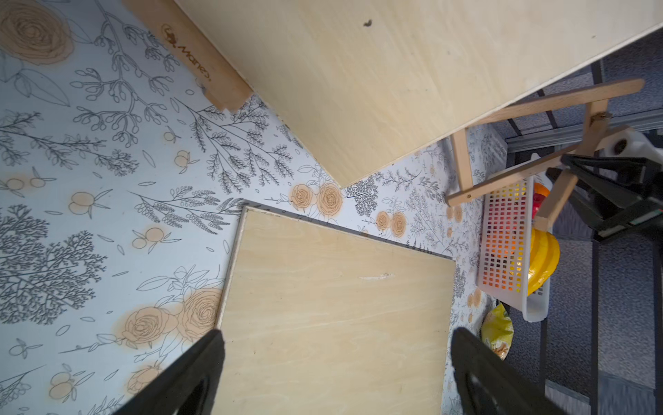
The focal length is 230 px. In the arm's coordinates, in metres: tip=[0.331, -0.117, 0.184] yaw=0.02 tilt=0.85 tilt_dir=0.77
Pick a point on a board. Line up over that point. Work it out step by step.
Board: pixel (332, 324)
Going straight down, the gripper lands at: (225, 273)
Gap right in the image ≈ 0.128 m
Gap up in the image ≈ -0.076 m
Image right, in the arm's axes = (cos(yaw), sin(yaw)) = (cos(0.02), sin(0.02)) = (1.000, 0.020)
Image up, in the arm's axes = (-sin(yaw), cos(yaw)) = (-0.020, 1.000)
Move = gap right × image right + gap up × image up = 0.128 × (1.000, 0.020) + (-0.076) × (-0.020, 1.000) = (0.130, -0.073) m
Goal = tip + move = (0.331, -0.117) + (0.130, -0.073) = (0.461, -0.190) m
Length of the move = √(0.130² + (-0.073)²) = 0.149 m
Lined up before moving (within 0.02 m)? 0.149 ≥ 0.02, so no
